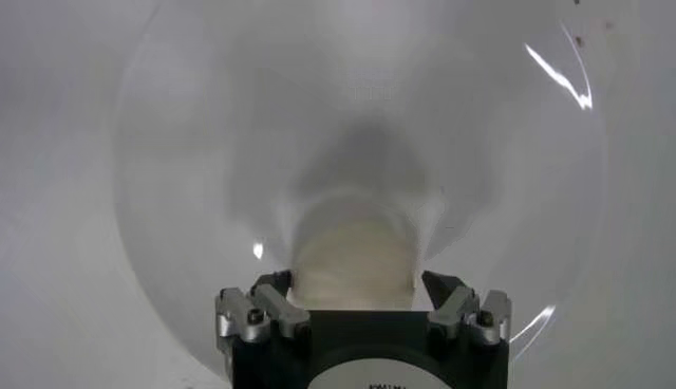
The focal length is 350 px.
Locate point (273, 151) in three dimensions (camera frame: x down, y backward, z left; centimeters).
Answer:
(-2.9, -22.9, 4.6)

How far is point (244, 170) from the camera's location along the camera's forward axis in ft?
0.746

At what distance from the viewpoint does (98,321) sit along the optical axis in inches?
9.08

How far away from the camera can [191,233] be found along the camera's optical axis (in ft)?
0.724

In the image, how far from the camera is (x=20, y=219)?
0.224 metres

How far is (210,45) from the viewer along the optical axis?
213 millimetres

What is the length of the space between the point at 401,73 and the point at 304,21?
73 mm

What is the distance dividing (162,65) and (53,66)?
0.268 ft

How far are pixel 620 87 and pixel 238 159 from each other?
287mm

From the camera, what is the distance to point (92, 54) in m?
0.224

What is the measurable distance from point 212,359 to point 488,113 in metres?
0.256

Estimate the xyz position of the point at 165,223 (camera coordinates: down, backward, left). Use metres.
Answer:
(0.017, -0.214, 0.110)

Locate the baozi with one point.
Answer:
[351, 259]

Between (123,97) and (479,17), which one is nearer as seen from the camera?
(123,97)

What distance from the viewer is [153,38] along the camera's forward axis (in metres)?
0.201

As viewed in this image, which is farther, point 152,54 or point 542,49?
point 542,49

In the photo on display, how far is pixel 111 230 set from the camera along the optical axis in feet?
0.753
